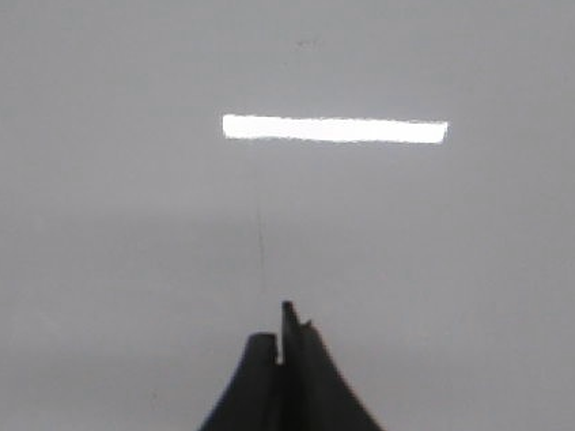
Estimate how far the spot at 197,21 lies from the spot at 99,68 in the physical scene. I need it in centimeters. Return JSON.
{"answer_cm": 5.0}
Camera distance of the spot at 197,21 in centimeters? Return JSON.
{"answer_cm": 30.6}
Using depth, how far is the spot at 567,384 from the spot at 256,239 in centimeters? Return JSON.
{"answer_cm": 14.9}
